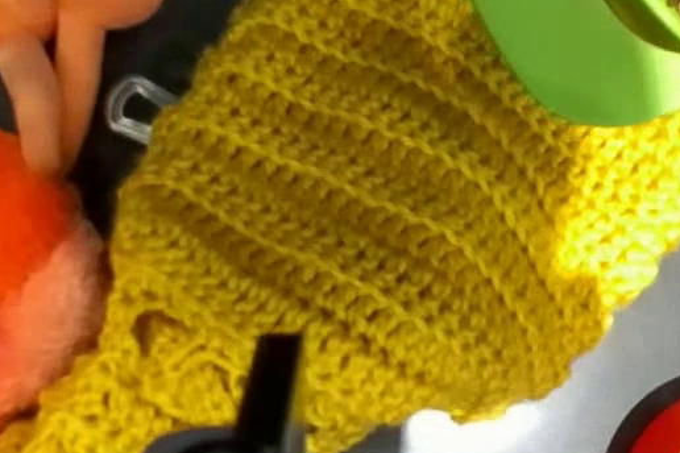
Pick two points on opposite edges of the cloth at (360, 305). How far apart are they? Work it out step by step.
Real size ≈ 13.5 cm
Edge pixels: (151, 146), (498, 411)
Apparent size = √((498 - 151)² + (411 - 146)²) = 437 px
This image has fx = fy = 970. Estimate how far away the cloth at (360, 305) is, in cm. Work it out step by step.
Depth = focal length × real size / apparent size = 970 × 13.5 / 437 = 30.0 cm
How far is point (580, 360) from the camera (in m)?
0.355
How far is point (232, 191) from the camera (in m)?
0.289
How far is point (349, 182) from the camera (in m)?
0.289
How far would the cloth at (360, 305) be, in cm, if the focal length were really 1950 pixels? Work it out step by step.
Depth = focal length × real size / apparent size = 1950 × 13.5 / 437 = 60.2 cm
